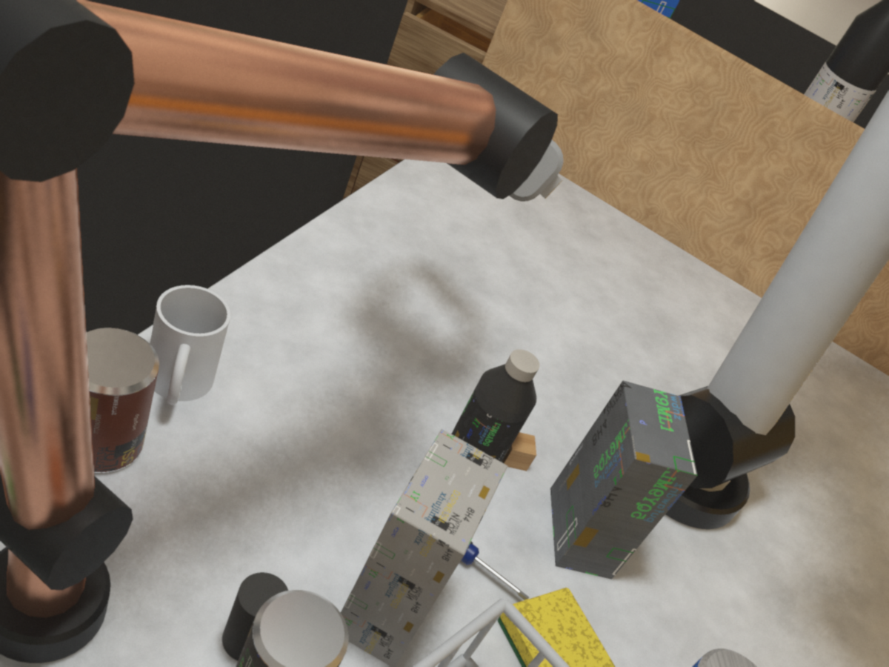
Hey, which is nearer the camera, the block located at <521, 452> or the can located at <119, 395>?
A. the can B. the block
A. the can
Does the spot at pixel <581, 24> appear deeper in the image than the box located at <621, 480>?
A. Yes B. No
A. Yes
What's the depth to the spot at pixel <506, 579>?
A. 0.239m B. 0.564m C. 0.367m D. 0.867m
D. 0.867m
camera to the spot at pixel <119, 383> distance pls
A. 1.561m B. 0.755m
B. 0.755m
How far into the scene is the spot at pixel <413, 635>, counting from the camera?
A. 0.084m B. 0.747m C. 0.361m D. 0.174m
B. 0.747m
